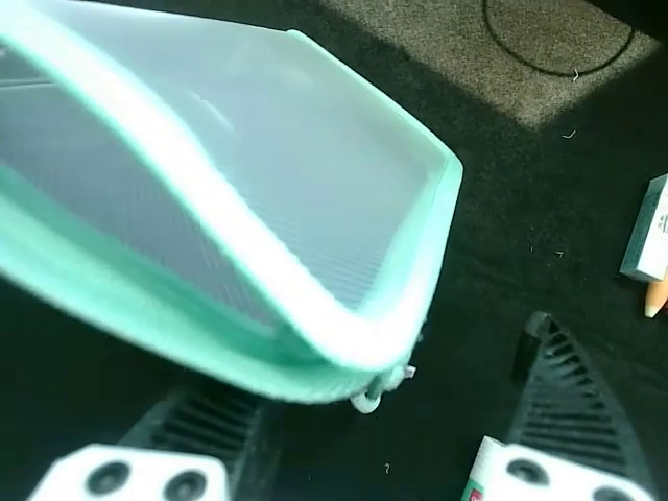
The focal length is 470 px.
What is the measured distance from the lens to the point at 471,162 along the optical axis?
0.292m

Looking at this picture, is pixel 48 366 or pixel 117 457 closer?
pixel 117 457

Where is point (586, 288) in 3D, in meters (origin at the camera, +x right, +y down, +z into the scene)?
(0.151, 0.026, 0.279)

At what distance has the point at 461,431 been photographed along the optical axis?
26.2 centimetres

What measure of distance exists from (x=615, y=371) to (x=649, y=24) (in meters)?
0.227

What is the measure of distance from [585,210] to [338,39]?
0.187 metres

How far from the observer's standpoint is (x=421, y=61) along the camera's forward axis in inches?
12.05

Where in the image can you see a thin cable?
(551, 72)

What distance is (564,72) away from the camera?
1.000ft

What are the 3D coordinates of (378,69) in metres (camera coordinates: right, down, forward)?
(0.032, -0.111, 0.304)

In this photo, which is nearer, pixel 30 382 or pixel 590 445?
pixel 590 445

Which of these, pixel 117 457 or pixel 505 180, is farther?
pixel 505 180

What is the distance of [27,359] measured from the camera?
0.260m

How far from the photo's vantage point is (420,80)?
0.303 meters

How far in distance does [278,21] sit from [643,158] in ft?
0.807

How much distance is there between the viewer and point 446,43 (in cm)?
30.9

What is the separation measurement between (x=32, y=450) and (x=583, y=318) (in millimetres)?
312

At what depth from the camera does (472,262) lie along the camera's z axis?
281mm
